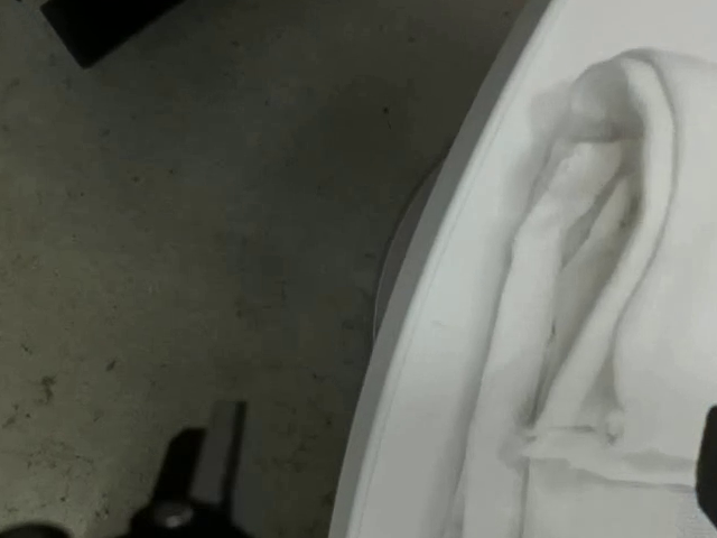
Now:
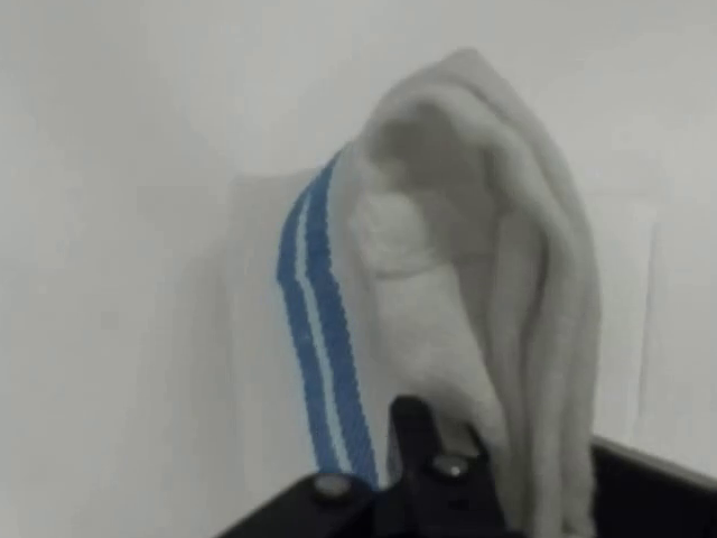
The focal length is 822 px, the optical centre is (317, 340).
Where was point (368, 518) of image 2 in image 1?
on the gripper
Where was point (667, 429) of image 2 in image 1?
out of view
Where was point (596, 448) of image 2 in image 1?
on the gripper
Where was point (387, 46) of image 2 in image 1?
out of view
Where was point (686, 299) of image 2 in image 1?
out of view
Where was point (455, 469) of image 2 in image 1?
on the gripper
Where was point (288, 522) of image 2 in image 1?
on the gripper
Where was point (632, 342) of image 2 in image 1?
out of view
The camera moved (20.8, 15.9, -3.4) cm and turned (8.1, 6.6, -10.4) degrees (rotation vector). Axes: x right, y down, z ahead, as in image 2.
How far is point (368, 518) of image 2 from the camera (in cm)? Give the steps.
Same point in image 1: it moves with the camera, so can't triangulate
Depth: about 12.0 cm
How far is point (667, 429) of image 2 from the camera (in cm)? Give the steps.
Same point in image 1: out of view, so can't triangulate
Depth: about 33.4 cm
